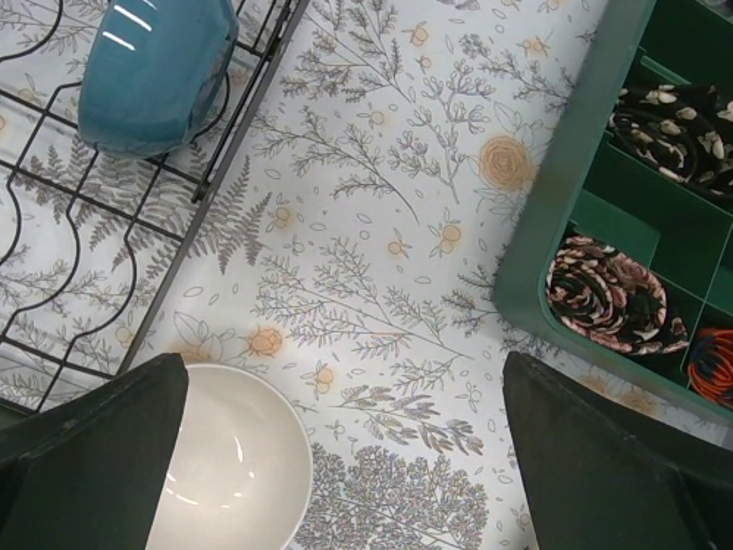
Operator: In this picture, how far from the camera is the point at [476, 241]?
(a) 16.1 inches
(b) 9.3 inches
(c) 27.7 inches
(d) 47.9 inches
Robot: a
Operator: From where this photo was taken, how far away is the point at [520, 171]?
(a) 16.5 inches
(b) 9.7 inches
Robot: a
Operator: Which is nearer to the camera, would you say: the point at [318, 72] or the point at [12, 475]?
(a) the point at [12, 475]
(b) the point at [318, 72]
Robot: a
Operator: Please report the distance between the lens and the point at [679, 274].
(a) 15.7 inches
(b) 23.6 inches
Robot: a
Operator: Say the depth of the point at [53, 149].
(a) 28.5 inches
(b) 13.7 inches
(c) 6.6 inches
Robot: b
